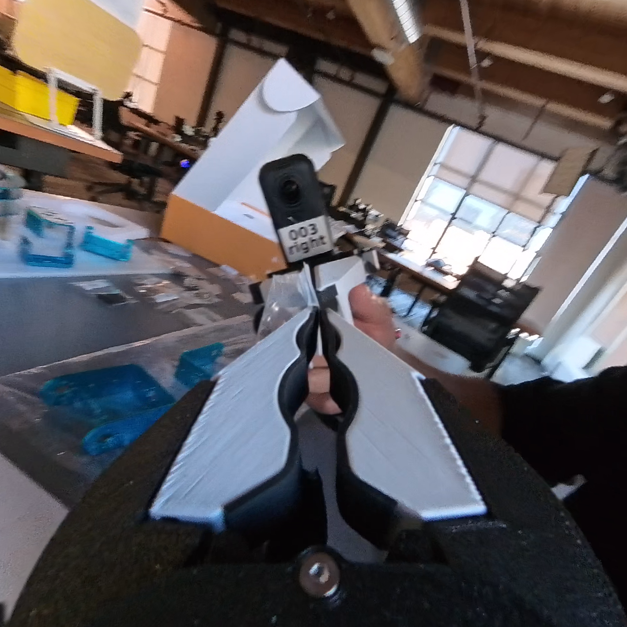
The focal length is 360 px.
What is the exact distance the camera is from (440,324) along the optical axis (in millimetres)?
2447

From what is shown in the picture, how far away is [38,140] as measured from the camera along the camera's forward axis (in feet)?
3.884

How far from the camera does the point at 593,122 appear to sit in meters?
4.732

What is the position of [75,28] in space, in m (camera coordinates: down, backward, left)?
(-0.813, -1.146, 0.684)

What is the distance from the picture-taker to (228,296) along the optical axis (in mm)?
566

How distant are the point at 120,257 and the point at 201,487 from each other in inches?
20.37

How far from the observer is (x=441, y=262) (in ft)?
14.111

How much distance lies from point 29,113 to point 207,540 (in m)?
1.682

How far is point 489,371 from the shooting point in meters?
2.650

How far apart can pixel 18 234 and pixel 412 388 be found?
0.542 m

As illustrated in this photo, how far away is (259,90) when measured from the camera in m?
0.611

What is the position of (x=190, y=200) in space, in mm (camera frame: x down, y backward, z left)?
(-197, -676, 218)

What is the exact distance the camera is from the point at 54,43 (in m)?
1.132

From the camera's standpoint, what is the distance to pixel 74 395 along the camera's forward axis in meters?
0.256

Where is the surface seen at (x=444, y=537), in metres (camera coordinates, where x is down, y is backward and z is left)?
(0.038, -0.056, -0.023)
